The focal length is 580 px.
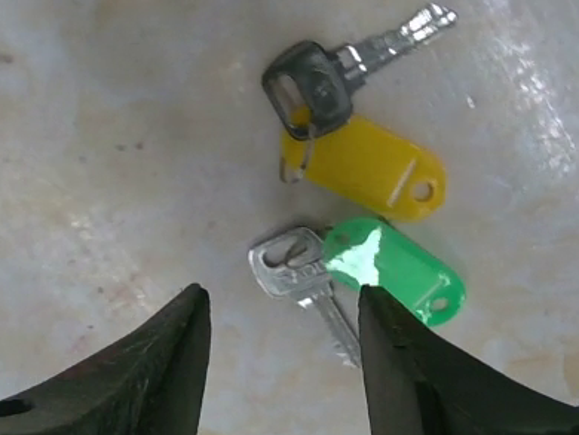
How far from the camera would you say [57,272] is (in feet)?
0.612

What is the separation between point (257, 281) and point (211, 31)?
0.245 feet

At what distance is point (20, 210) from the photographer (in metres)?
0.180

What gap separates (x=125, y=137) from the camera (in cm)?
16.9

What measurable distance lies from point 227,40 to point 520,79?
79mm

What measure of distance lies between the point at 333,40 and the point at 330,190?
42mm

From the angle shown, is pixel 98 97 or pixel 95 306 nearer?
pixel 98 97

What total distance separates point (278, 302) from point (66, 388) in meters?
0.104

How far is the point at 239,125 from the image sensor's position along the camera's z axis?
16.5 cm

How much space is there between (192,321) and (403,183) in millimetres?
75

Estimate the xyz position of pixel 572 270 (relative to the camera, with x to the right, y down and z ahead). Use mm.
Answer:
(84, 16, 170)

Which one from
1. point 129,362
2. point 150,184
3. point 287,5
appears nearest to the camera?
point 129,362

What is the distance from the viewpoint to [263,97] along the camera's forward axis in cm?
16.1

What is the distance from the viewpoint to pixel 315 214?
0.563 feet

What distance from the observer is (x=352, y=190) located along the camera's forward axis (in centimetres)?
16.4

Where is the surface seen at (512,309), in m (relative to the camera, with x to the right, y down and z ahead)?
(0.068, 0.028, 0.176)

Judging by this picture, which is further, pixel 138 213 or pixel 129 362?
pixel 138 213

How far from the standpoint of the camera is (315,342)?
0.186 metres

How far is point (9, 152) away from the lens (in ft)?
0.571

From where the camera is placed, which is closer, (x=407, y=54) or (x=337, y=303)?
(x=407, y=54)

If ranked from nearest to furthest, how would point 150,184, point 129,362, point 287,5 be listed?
1. point 129,362
2. point 287,5
3. point 150,184

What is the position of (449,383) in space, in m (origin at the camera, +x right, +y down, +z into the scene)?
(0.023, 0.024, 0.082)
